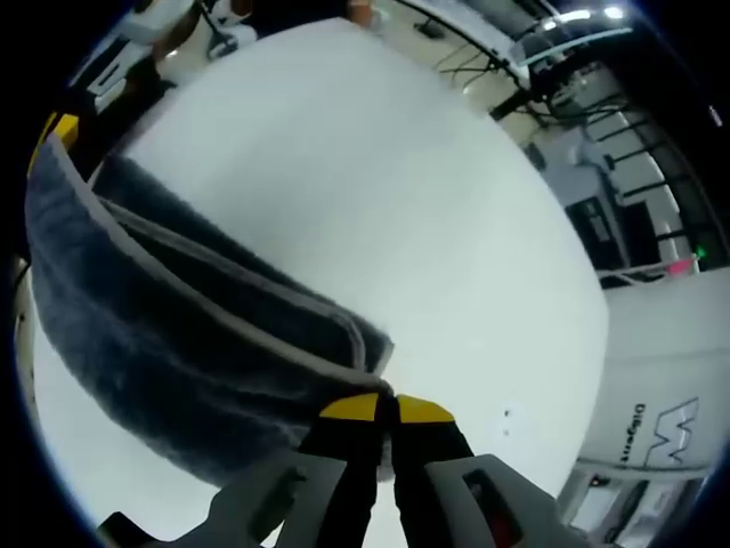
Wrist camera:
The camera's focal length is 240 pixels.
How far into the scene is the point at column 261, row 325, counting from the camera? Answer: around 14.9cm
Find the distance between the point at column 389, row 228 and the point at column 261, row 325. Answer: around 13.7cm
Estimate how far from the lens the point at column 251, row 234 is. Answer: around 16.6cm
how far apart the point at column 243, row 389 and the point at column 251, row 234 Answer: around 11.3cm
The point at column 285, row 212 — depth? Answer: around 17.9cm
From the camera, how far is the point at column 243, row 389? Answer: around 12.9cm
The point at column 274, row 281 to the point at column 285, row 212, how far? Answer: around 5.7cm
